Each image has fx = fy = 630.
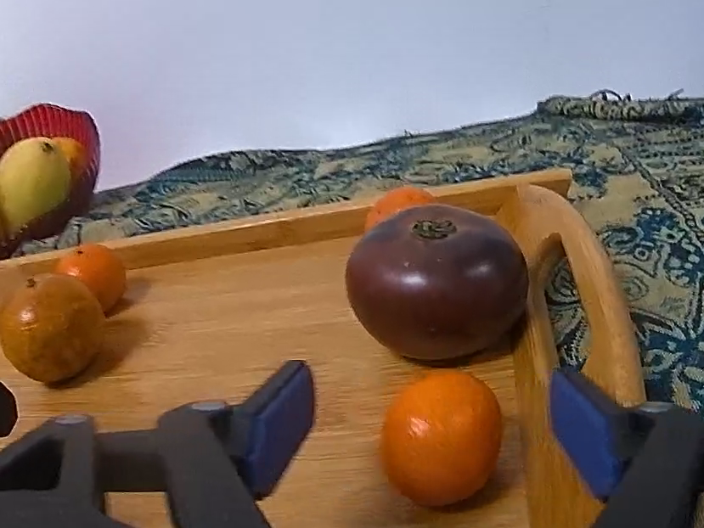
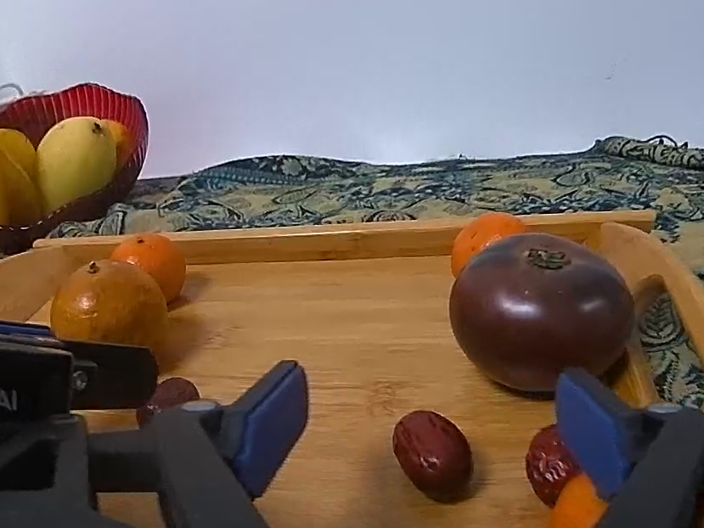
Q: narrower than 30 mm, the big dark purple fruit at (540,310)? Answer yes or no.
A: no
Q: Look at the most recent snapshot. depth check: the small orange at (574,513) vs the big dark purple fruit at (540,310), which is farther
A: big dark purple fruit
